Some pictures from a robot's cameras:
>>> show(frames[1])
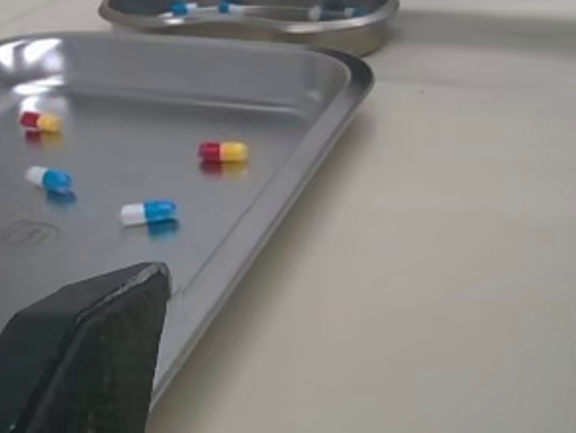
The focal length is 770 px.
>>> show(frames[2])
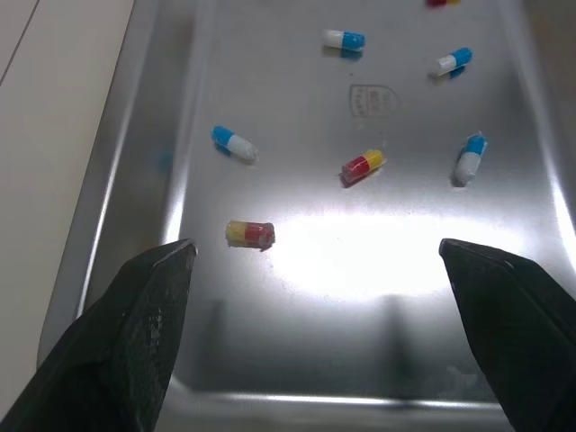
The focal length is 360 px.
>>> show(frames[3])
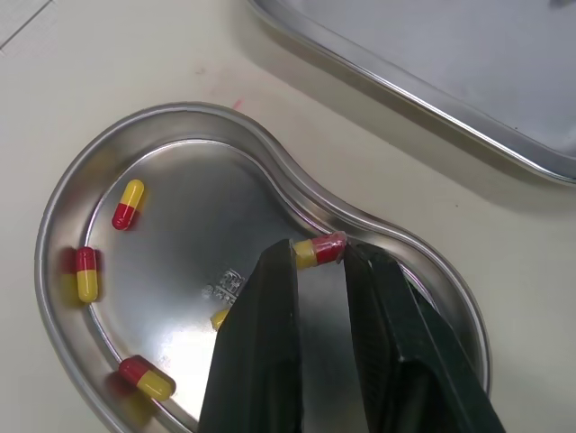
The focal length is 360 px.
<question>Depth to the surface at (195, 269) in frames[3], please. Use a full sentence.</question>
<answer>The surface at (195, 269) in frames[3] has a depth from the camera of 0.155 m.</answer>
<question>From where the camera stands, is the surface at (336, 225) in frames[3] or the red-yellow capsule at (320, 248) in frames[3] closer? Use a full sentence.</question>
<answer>Between the surface at (336, 225) in frames[3] and the red-yellow capsule at (320, 248) in frames[3], the one that comes first in depth is the red-yellow capsule at (320, 248) in frames[3].</answer>
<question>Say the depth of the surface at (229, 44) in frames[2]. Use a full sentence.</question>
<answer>The image puts the surface at (229, 44) in frames[2] at a depth of 0.188 m.</answer>
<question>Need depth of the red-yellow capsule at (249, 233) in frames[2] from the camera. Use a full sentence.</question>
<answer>From where the picture was taken, the red-yellow capsule at (249, 233) in frames[2] is about 0.140 m away.</answer>
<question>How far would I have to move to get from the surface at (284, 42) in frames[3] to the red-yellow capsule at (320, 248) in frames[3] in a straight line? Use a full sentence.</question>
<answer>Measured point to point, the surface at (284, 42) in frames[3] and the red-yellow capsule at (320, 248) in frames[3] are 0.129 m apart.</answer>
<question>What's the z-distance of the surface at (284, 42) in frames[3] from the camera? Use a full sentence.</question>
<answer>The surface at (284, 42) in frames[3] lies at roughly 0.183 m from the camera.</answer>
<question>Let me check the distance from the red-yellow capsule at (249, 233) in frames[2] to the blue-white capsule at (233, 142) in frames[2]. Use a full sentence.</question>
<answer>The vector from the red-yellow capsule at (249, 233) in frames[2] to the blue-white capsule at (233, 142) in frames[2] has a length of 0.043 m.</answer>
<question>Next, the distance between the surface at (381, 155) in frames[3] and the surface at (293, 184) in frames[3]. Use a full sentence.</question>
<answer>The surface at (381, 155) in frames[3] and the surface at (293, 184) in frames[3] sit about 0.050 m from each other.</answer>
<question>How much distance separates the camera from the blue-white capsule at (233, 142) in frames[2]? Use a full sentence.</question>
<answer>The depth of the blue-white capsule at (233, 142) in frames[2] is 0.155 m.</answer>
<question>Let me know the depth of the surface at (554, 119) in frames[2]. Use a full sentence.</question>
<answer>The surface at (554, 119) in frames[2] has a depth from the camera of 0.150 m.</answer>
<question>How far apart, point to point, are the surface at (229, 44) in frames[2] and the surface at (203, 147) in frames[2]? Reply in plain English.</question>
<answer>Straight-line distance, the surface at (229, 44) in frames[2] to the surface at (203, 147) in frames[2]: 0.065 m.</answer>
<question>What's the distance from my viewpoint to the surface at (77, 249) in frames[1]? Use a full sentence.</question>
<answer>The distance from the camera to the surface at (77, 249) in frames[1] is 0.279 m.</answer>
